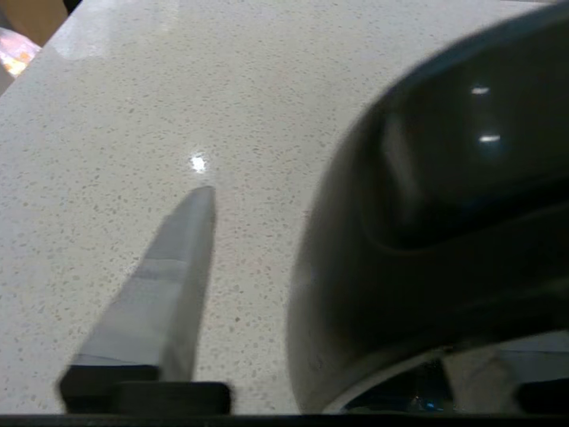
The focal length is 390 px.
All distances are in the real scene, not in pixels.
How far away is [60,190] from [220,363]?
210 millimetres

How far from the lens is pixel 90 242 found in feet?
0.977

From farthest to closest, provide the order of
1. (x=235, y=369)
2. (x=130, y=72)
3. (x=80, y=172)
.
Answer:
1. (x=130, y=72)
2. (x=80, y=172)
3. (x=235, y=369)

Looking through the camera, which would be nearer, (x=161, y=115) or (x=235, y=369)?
(x=235, y=369)

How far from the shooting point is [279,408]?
227mm

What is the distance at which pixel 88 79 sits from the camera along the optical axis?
1.365 feet

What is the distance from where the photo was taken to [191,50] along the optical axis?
0.435 m

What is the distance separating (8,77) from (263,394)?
1.807m

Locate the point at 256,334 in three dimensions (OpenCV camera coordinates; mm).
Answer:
(-18, 79, 252)

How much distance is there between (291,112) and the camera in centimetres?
36.8

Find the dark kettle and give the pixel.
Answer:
(486, 208)

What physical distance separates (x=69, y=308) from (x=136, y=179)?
0.117 metres

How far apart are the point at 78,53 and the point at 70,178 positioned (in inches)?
7.80

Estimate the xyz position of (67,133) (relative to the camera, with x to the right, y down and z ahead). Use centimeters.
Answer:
(-20.9, -7.7, 36.9)

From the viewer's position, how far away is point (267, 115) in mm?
367

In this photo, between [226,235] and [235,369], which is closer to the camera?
[235,369]

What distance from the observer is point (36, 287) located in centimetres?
27.9

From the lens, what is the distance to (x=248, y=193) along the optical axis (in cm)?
31.7
